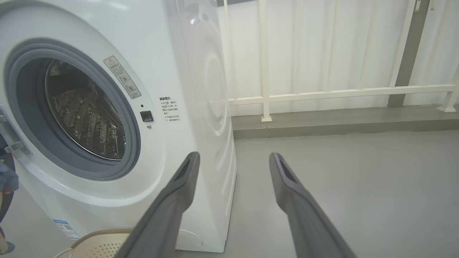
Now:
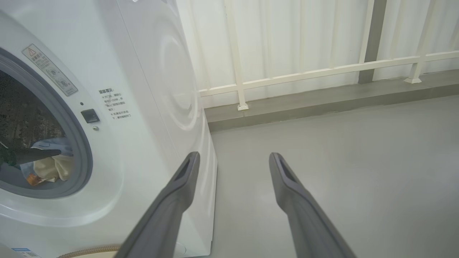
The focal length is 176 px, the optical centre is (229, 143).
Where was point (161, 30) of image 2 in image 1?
[207, 49]
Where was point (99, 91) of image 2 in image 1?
[160, 98]
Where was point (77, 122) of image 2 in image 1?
[135, 120]
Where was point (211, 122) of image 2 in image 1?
[235, 130]
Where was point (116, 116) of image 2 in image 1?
[168, 119]
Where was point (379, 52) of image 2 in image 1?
[411, 77]
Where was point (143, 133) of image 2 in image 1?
[187, 135]
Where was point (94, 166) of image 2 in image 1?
[140, 157]
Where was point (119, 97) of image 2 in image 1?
[174, 104]
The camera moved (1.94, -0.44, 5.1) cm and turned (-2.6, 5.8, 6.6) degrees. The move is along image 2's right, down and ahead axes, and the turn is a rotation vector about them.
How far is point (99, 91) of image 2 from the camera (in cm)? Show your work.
In image 1: (160, 98)
Lens distortion: small
Corrected for the turn = (160, 98) rotated by (2.6, -5.8, -6.6) degrees = (132, 97)
Shift in x = 132 − 99 = 33 px
Pixels from centre = 132 − 229 = -97 px
Depth = (focal length × move right − pixels from centre × move ahead) ÷ shift = (176 × 1.94 − (-97) × 5.1) ÷ 33 = (341.44 − (-494.7)) ÷ 33 = 836.14 ÷ 33 = 25.3 cm
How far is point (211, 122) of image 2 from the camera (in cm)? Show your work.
In image 1: (235, 130)
Lens distortion: small
Corrected for the turn = (235, 130) rotated by (2.6, -5.8, -6.6) degrees = (215, 122)
Shift in x = 215 − 211 = 4 px, too small to triangulate
Estimated depth ≈ 115.3 cm
